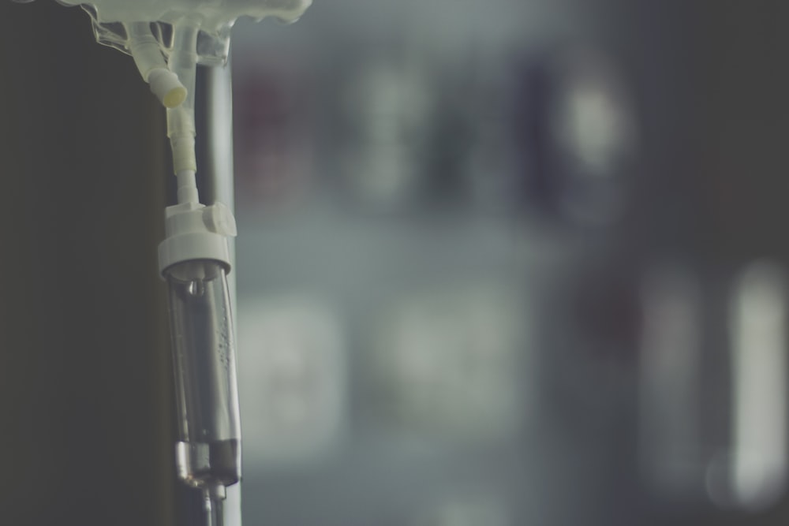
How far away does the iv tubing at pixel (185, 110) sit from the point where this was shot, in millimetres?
Approximately 342 millimetres.

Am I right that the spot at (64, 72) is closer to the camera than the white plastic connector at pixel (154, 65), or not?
No.

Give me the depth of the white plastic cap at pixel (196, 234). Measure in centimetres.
Around 32.7 centimetres.

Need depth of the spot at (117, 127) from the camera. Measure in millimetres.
I'd say 396 millimetres.

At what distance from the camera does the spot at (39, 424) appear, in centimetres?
39.0 centimetres, roughly.

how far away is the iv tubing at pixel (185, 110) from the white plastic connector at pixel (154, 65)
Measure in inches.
It comes to 0.6 inches.

